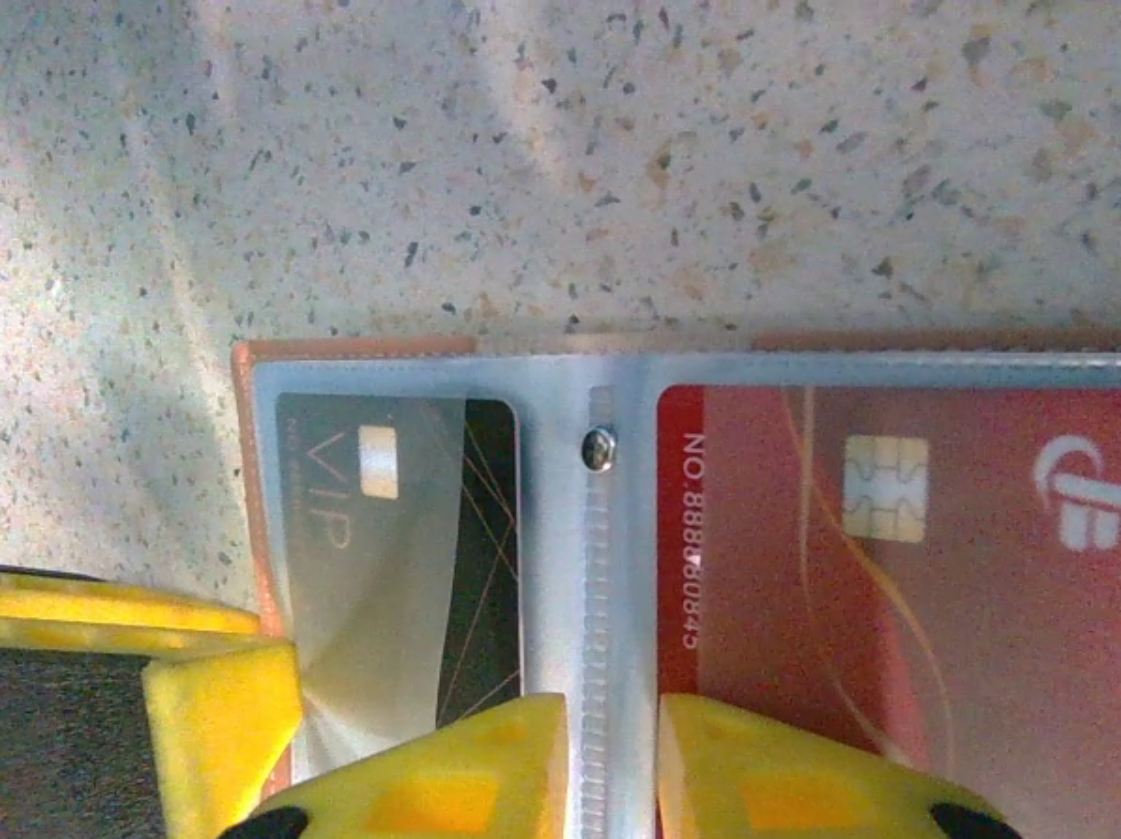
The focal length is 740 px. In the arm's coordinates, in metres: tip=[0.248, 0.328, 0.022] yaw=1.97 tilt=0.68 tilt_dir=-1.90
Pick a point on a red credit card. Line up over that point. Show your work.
Red credit card: at (941, 580)
Going straight down, the gripper lands at: (628, 721)
Offset right in the picture ≈ 0.038 m
Offset up in the picture ≈ 0.022 m
Picture right, in the arm's axes = (cos(yaw), sin(yaw)) = (cos(1.97), sin(1.97)) = (-0.389, 0.921)
Picture up, in the arm's axes = (-sin(yaw), cos(yaw)) = (-0.921, -0.389)
Move = offset right × picture right + offset up × picture up = 0.038 × (-0.389, 0.921) + 0.022 × (-0.921, -0.389) = (-0.035, 0.026) m
New position = tip + move = (0.248, 0.328) + (-0.035, 0.026) = (0.213, 0.354) m
Distance to move = √((-0.035)² + 0.026²) = 0.044 m
Lined up to begin with (within 0.02 m)? 0.044 ≥ 0.02, so no
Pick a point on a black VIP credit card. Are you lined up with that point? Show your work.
Black VIP credit card: at (399, 487)
Going straight down, the gripper lands at: (628, 721)
Offset right in the picture ≈ -0.036 m
Offset up in the picture ≈ 0.030 m
Picture right, in the arm's axes = (cos(yaw), sin(yaw)) = (cos(1.97), sin(1.97)) = (-0.389, 0.921)
Picture up, in the arm's axes = (-sin(yaw), cos(yaw)) = (-0.921, -0.389)
Move = offset right × picture right + offset up × picture up = -0.036 × (-0.389, 0.921) + 0.030 × (-0.921, -0.389) = (-0.014, -0.045) m
New position = tip + move = (0.248, 0.328) + (-0.014, -0.045) = (0.234, 0.283) m
Distance to move = √((-0.014)² + (-0.045)²) = 0.047 m
Lined up (within 0.02 m)? 0.047 ≥ 0.02, so no
